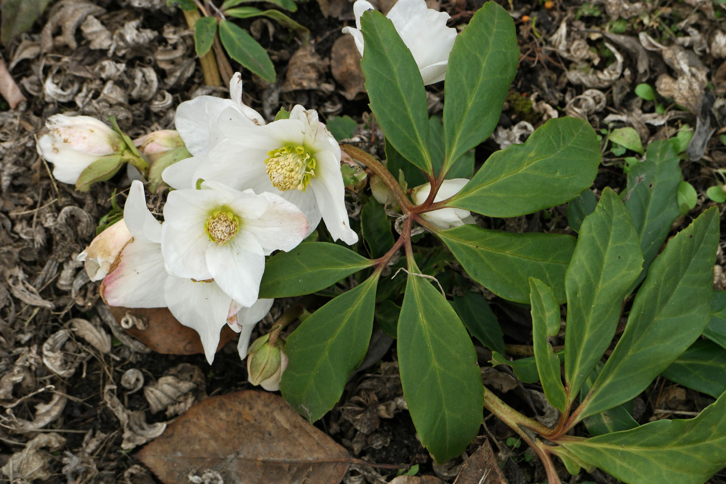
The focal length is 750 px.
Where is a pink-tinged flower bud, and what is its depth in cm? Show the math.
Location: (76, 144)
Edge pixels: (38, 151), (121, 137)
Size in pixels = √((121 − 38)² + (151 − 137)²) = 84 px
True size ≈ 4.0 cm
Depth = focal length × true size ÷ size in pixels = 750 × 4.0 ÷ 84 = 35.7 cm
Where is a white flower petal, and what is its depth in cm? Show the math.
Location: (332, 197)
Edge pixels: (320, 152), (348, 244)
Size in pixels = √((348 − 320)² + (244 − 152)²) = 96 px
True size ≈ 3.9 cm
Depth = focal length × true size ÷ size in pixels = 750 × 3.9 ÷ 96 = 30.5 cm
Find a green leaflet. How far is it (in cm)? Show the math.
Location: (598, 286)
Edge pixels: (572, 401), (617, 197)
Size in pixels = √((617 − 572)² + (401 − 197)²) = 209 px
True size ≈ 8.5 cm
Depth = focal length × true size ÷ size in pixels = 750 × 8.5 ÷ 209 = 30.5 cm
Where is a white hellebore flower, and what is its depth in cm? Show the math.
Location: (278, 167)
Edge pixels: (178, 117), (342, 183)
Size in pixels = √((342 − 178)² + (183 − 117)²) = 177 px
True size ≈ 7.3 cm
Depth = focal length × true size ÷ size in pixels = 750 × 7.3 ÷ 177 = 30.9 cm
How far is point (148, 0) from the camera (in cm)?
42.4
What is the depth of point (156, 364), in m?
0.39
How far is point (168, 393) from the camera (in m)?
0.38
